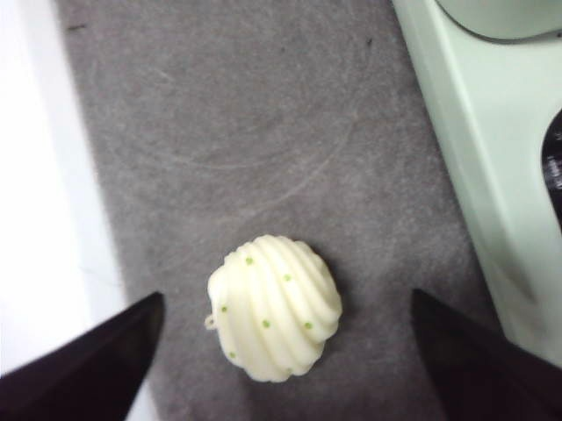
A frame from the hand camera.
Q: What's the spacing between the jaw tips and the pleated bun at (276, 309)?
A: Approx. 0.031 m.
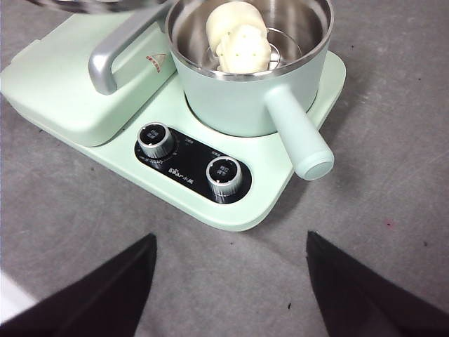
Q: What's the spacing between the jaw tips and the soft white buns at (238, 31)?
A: Approx. 0.241 m.
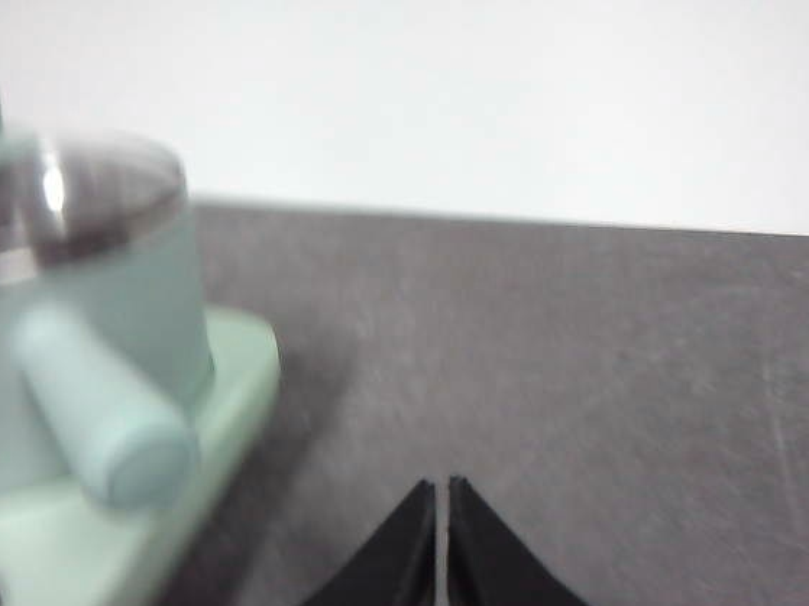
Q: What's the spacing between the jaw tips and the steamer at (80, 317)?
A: Approx. 0.168 m.
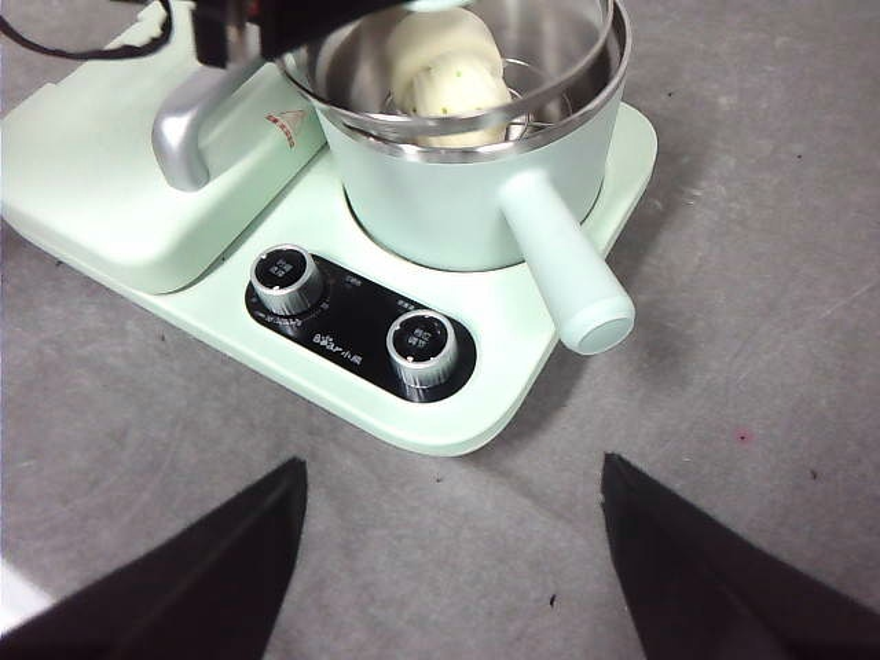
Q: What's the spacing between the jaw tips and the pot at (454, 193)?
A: Approx. 0.183 m.
